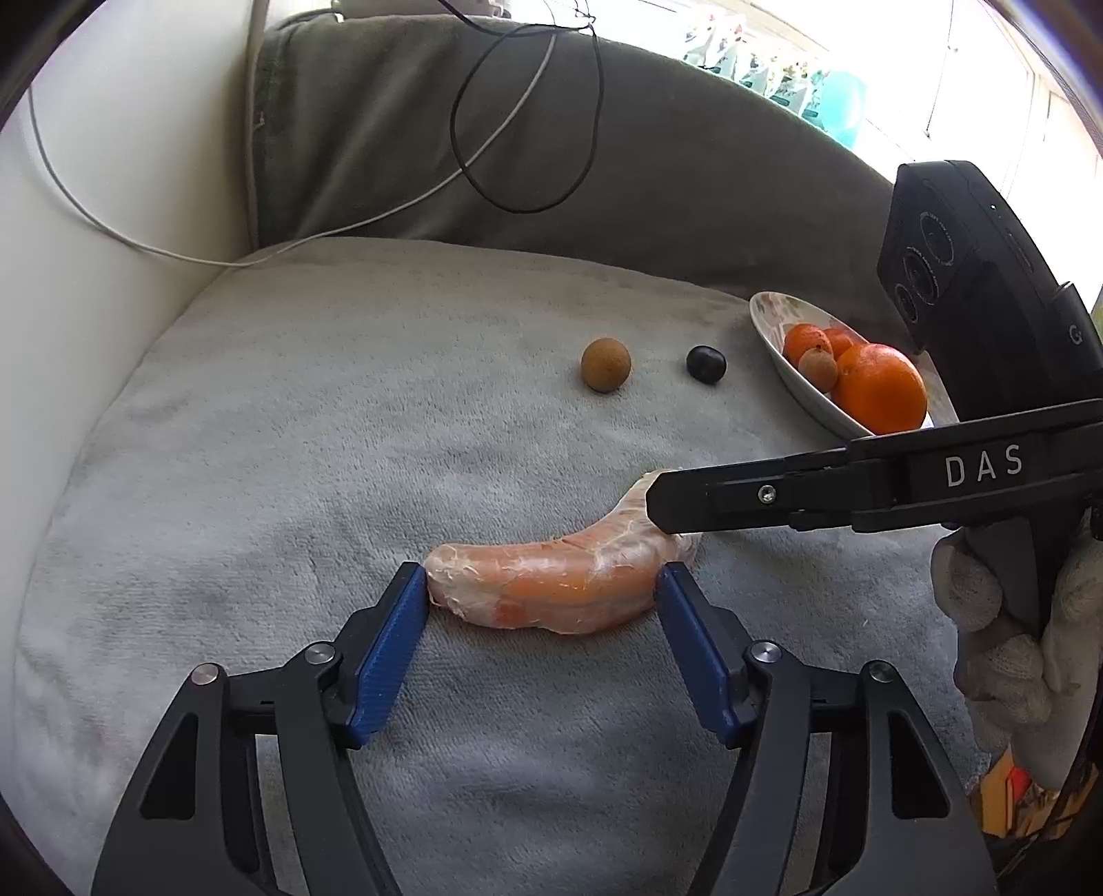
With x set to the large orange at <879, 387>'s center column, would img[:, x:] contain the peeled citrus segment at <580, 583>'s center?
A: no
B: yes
A

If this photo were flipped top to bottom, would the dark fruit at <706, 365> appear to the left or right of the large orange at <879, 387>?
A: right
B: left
B

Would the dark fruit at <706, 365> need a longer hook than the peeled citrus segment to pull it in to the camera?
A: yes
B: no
A

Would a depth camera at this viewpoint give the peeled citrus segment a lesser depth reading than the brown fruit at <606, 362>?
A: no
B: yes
B

